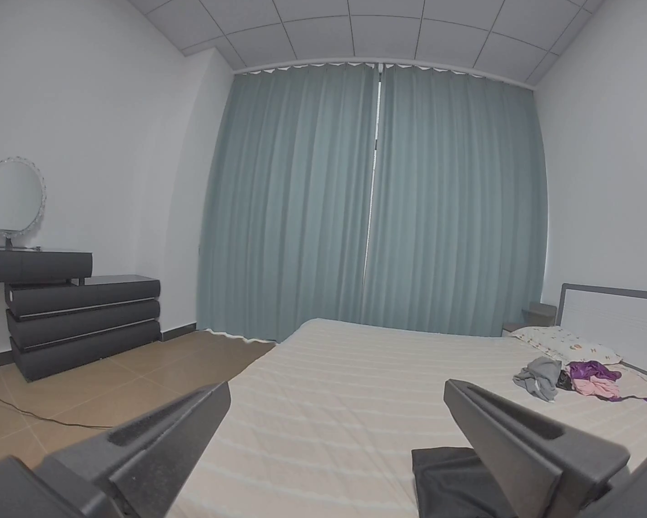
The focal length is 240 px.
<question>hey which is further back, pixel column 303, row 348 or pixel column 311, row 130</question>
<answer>Pixel column 311, row 130</answer>
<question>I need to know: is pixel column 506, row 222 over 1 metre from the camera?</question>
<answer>Yep</answer>
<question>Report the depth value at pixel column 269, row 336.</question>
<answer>2.06 metres</answer>
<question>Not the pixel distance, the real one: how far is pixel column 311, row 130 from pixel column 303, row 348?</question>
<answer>1.90 metres</answer>
